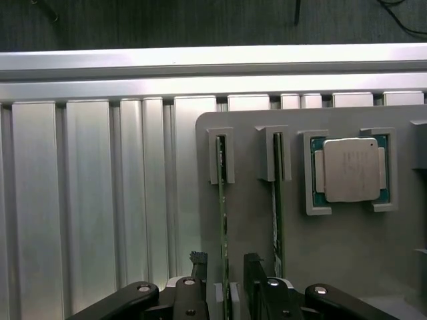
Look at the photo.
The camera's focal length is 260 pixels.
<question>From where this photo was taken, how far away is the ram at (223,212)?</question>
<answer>approx. 17.1 centimetres</answer>
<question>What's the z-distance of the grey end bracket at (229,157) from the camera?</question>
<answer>approx. 16.6 centimetres</answer>
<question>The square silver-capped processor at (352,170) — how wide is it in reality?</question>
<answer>approx. 3.8 centimetres</answer>
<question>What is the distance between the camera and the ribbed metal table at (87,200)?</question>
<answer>approx. 19.3 centimetres</answer>
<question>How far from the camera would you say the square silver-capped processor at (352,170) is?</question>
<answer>approx. 17.6 centimetres</answer>
